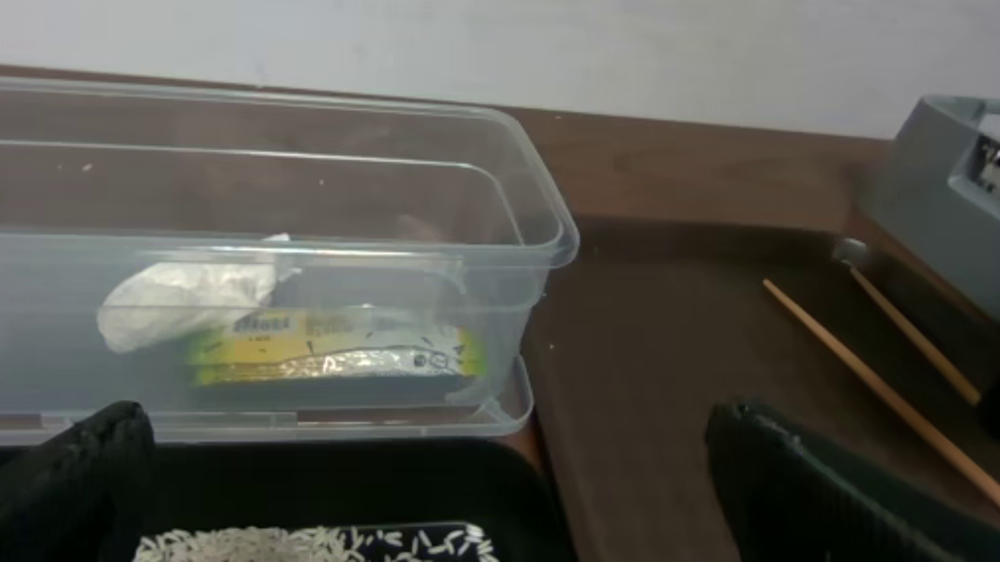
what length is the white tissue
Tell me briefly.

3.0 inches end to end.

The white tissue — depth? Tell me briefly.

I'd say 9.6 inches.

